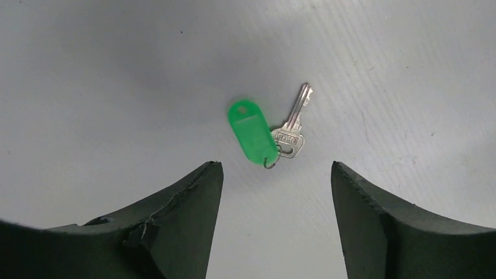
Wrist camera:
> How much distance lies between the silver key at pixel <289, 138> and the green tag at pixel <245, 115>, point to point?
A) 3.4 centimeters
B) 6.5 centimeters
A
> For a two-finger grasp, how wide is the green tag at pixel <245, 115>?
2.2 centimeters
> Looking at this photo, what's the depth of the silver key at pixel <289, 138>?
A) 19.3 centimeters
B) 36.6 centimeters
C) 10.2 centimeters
A
